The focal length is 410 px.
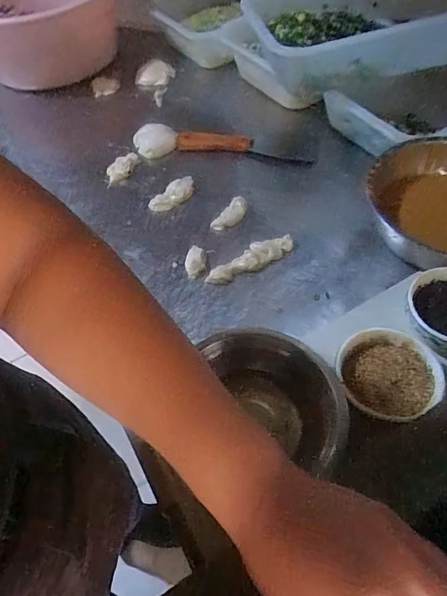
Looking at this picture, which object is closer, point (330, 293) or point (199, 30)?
point (330, 293)

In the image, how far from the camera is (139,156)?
725 mm

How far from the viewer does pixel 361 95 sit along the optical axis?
2.200 ft

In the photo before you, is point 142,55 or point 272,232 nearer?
point 272,232

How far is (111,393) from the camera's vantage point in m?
0.280

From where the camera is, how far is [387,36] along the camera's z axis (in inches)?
21.07

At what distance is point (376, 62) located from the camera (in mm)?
591

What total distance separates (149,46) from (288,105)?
1.617ft

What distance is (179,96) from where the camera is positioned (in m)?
1.009

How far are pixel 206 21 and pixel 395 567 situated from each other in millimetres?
885

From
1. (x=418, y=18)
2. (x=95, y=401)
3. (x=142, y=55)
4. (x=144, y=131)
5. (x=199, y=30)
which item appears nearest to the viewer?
(x=95, y=401)

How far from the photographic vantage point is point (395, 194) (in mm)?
574

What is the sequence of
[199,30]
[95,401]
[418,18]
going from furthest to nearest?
[199,30] → [418,18] → [95,401]

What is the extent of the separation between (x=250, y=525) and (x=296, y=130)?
72.0 centimetres

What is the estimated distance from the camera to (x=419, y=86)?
2.163 feet

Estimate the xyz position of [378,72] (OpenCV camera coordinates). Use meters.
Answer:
(0.231, -0.335, 0.617)

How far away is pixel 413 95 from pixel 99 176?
21.16 inches

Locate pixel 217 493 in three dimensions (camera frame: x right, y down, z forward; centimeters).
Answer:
(-0.4, 11.5, 24.5)

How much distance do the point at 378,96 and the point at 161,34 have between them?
55.3cm

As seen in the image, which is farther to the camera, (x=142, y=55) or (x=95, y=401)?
(x=142, y=55)

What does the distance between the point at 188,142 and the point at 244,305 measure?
1.146ft

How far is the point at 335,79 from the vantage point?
605mm

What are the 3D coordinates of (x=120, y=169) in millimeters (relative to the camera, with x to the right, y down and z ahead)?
(-169, -211, 677)
